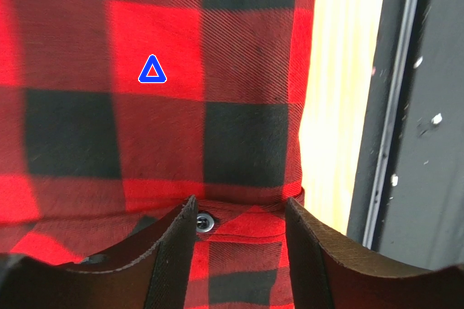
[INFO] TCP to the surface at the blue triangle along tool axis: 4.2 cm.
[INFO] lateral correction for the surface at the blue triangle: Left: 4.1 cm.
